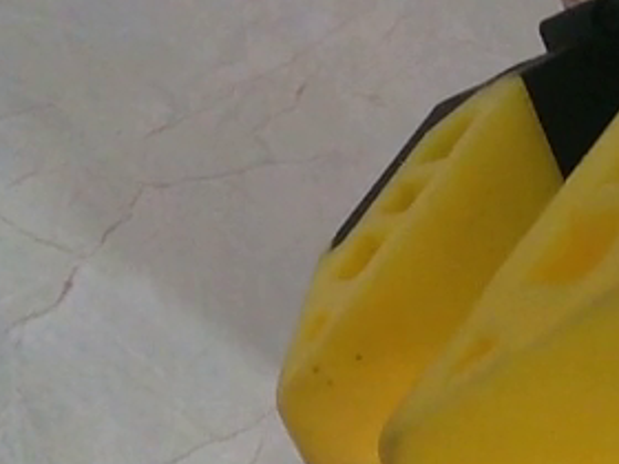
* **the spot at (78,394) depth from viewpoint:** 237 mm
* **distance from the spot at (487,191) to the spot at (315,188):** 213 mm
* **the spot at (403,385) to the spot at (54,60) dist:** 184 mm
